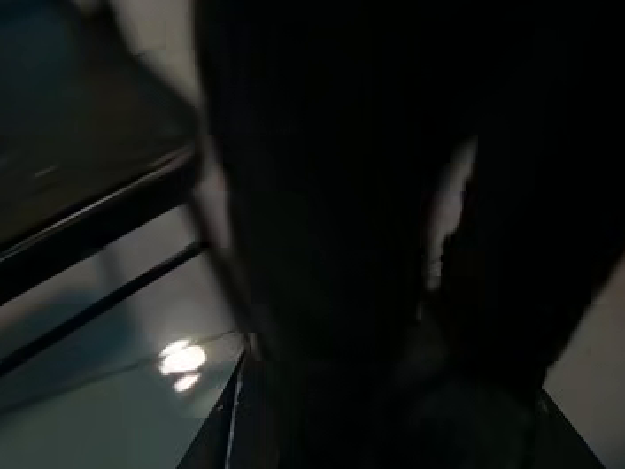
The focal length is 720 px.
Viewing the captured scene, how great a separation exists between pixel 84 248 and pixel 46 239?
0.090ft

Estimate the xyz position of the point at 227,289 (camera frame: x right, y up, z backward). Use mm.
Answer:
(-109, -70, -923)

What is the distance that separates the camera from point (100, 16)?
0.70m

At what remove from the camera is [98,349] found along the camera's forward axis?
2.832ft

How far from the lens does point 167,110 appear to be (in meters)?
0.61

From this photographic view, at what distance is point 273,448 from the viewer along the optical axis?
0.248 ft

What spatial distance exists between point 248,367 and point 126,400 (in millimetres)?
789

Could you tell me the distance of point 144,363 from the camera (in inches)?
33.72

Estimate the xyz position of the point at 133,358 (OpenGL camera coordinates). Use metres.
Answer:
(-0.213, -0.147, -0.859)

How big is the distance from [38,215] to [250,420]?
1.587ft

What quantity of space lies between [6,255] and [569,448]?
0.48m

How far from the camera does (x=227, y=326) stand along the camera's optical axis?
0.89m

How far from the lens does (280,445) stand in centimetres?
7.4

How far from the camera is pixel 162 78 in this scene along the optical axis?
65.6cm

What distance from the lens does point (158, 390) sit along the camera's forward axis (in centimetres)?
84.0

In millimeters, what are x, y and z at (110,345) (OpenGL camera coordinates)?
(-242, -134, -867)
